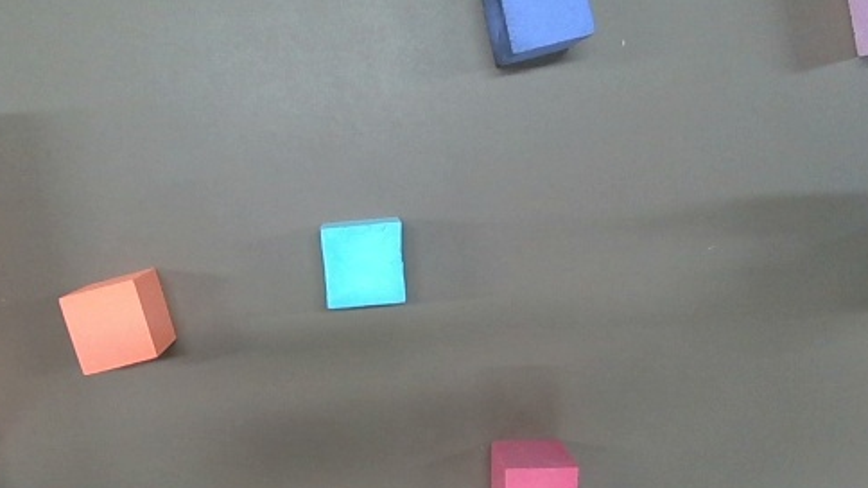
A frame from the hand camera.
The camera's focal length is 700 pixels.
Input: For an arm entering from the left edge of the camera's view, which of the orange cube at (119, 322) or the free blue block at (366, 262) is first in line?
Output: the orange cube
Input: If the orange cube at (119, 322) were mistakenly moved to exactly where the free blue block at (366, 262) is, would it shift to the right or left?
Output: right
Input: A curtain is raised over the photo from its bottom edge. Which of the red cube at (533, 487) or the free blue block at (366, 262) gets covered first?
Output: the red cube
